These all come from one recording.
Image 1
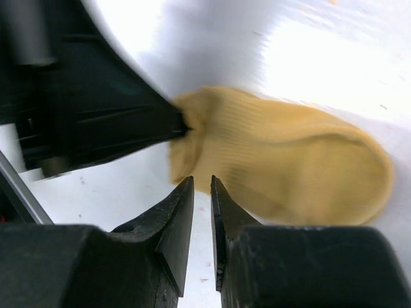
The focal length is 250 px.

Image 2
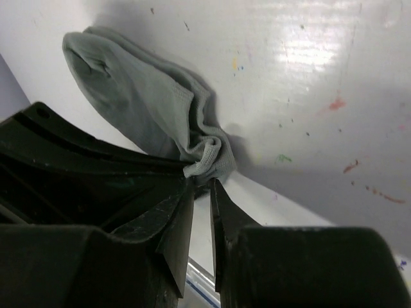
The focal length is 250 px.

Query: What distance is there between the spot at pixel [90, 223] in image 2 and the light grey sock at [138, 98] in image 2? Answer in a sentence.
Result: The spot at pixel [90, 223] in image 2 and the light grey sock at [138, 98] in image 2 sit about 85 mm from each other.
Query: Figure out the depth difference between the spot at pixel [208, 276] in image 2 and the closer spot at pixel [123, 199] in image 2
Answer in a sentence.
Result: From the camera, the spot at pixel [208, 276] in image 2 is more distant than the spot at pixel [123, 199] in image 2 by 151 mm.
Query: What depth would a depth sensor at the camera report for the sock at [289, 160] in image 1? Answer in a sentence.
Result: As far as I can tell, the sock at [289, 160] in image 1 is 151 mm from the camera.
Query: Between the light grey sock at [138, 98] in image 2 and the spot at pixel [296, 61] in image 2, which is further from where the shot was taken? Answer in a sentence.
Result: In terms of distance to the camera, between the spot at pixel [296, 61] in image 2 and the light grey sock at [138, 98] in image 2 the larger belongs to the light grey sock at [138, 98] in image 2.
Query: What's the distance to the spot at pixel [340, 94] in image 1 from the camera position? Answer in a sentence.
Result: Relative to the camera, the spot at pixel [340, 94] in image 1 sits at a depth of 140 mm.
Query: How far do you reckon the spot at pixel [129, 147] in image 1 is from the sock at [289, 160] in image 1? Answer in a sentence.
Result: The distance separating the spot at pixel [129, 147] in image 1 and the sock at [289, 160] in image 1 is roughly 94 mm.
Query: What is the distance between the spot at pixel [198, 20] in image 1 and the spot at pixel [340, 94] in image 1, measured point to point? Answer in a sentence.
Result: A straight line from the spot at pixel [198, 20] in image 1 to the spot at pixel [340, 94] in image 1 would be 112 mm long.
